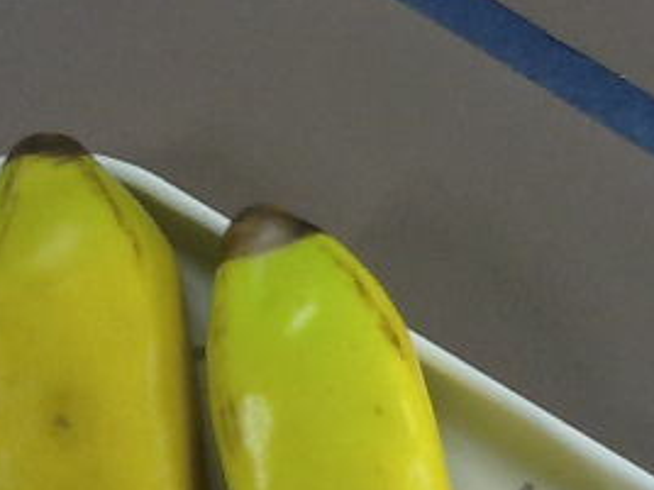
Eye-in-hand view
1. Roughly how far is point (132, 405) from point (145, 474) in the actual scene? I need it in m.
0.010 m.
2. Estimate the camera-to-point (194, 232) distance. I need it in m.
0.196 m.
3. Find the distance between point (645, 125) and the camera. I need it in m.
0.206 m.
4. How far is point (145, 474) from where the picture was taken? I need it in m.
0.164 m.
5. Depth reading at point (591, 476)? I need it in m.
0.195 m.
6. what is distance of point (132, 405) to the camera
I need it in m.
0.164 m.
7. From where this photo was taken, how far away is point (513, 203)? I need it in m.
0.204 m.
